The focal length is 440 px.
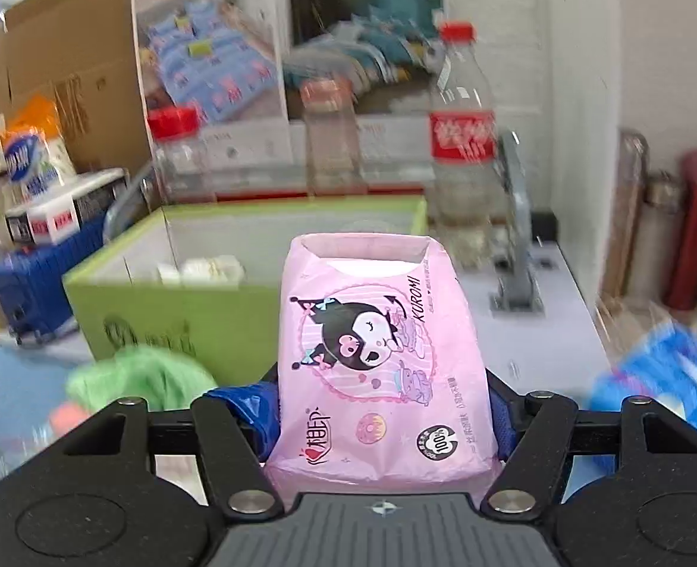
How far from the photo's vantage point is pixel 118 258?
37.5 centimetres

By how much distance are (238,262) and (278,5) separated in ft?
1.012

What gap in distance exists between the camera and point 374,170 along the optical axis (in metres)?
0.466

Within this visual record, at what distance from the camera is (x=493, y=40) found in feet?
1.444

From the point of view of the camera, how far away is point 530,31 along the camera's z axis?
0.425 meters

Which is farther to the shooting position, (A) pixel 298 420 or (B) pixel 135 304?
(B) pixel 135 304

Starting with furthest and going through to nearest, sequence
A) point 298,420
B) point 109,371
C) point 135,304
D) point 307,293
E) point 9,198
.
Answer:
point 9,198 > point 135,304 > point 109,371 > point 307,293 > point 298,420

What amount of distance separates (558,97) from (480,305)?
256mm

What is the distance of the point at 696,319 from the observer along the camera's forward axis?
1.531ft

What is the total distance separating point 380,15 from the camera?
0.442 meters

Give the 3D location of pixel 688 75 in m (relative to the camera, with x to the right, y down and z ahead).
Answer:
(0.426, -0.261, 0.390)

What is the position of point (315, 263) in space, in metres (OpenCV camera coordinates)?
(-0.010, -0.006, 0.134)

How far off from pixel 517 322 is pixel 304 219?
0.213m

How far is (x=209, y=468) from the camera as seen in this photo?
6.6cm

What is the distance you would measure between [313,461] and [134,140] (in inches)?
24.33

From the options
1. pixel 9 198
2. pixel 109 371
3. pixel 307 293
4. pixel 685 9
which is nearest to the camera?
pixel 307 293

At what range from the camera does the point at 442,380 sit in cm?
10.9

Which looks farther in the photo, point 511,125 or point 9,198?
point 9,198

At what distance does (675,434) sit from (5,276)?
55.4 centimetres

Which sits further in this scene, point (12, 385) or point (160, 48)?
point (160, 48)

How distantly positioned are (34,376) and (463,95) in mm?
504

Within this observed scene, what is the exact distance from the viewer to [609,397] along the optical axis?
21.0cm

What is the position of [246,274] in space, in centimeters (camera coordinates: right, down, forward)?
(-10.5, -0.9, 44.7)
